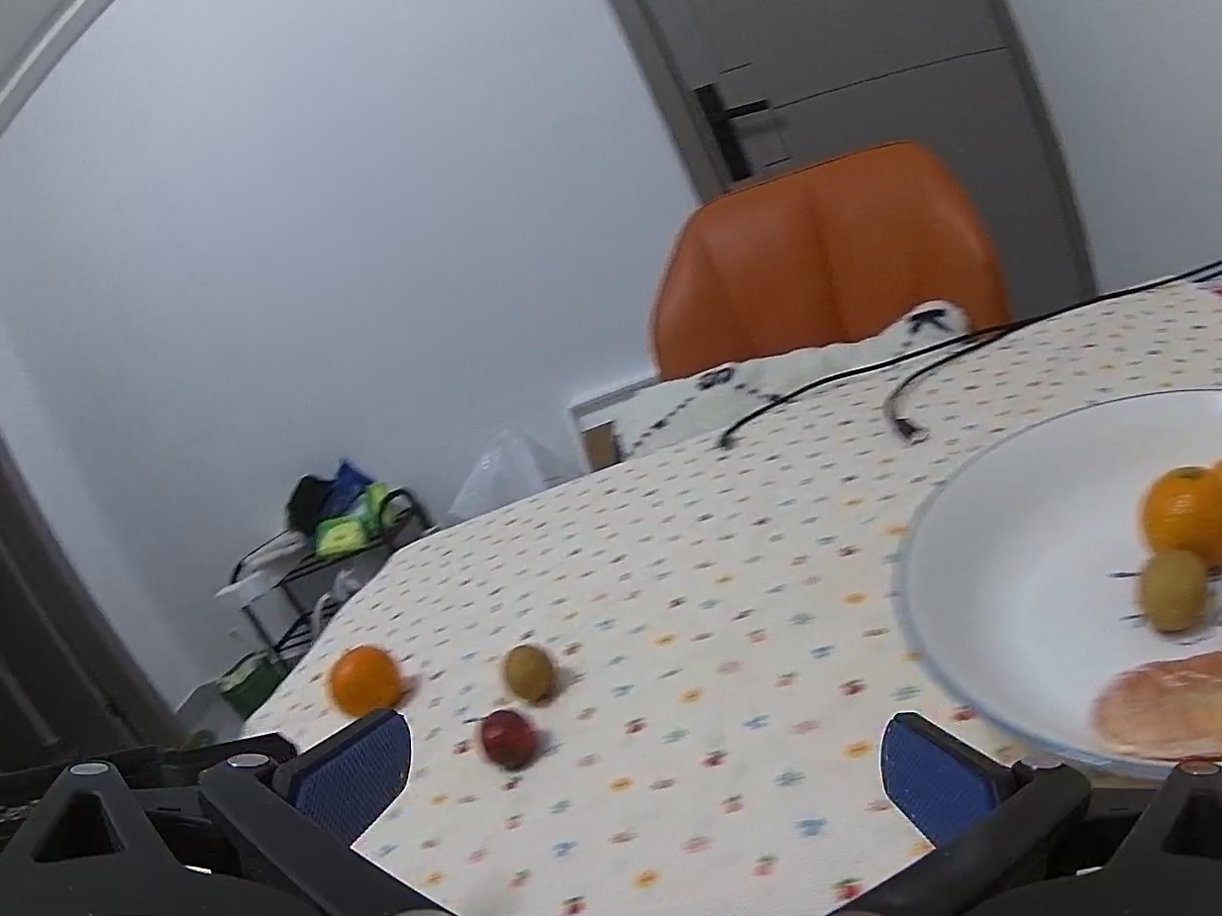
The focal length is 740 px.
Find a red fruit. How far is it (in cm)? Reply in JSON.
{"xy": [508, 736], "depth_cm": 29.2}
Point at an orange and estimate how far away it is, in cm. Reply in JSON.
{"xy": [1184, 513], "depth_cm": 20.1}
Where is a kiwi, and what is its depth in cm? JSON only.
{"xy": [1173, 584], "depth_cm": 18.8}
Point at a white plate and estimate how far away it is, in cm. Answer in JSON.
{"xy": [1019, 561], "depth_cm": 25.6}
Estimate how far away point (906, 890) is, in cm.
6.2
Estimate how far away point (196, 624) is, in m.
2.334
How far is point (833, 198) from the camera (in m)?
0.856
